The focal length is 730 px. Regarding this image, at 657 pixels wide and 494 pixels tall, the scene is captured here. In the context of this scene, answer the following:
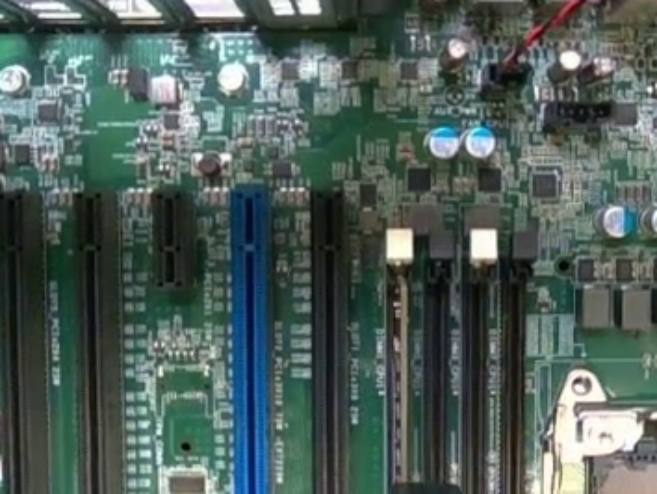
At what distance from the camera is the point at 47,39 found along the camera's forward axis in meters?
0.199

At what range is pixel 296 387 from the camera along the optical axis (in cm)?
20.1

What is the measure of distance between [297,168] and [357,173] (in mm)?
16

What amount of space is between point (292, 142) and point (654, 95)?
0.098 m

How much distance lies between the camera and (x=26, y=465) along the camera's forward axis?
19.7 centimetres

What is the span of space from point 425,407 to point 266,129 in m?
0.086

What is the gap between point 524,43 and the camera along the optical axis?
6.40 inches

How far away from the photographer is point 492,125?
19.4 cm

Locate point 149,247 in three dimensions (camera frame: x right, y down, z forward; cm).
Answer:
(-4.8, 0.0, 20.0)

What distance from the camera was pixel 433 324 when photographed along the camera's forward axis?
0.195 meters

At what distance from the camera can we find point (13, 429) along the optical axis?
198 mm

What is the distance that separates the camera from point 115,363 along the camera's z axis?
0.201 m

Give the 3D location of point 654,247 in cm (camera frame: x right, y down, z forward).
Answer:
(8.8, 0.0, 19.3)

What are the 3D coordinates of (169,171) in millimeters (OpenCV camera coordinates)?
(-43, -20, 199)

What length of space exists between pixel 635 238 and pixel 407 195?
63 mm

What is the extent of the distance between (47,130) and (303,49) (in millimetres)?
73

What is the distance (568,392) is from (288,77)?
114mm

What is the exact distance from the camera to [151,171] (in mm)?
200
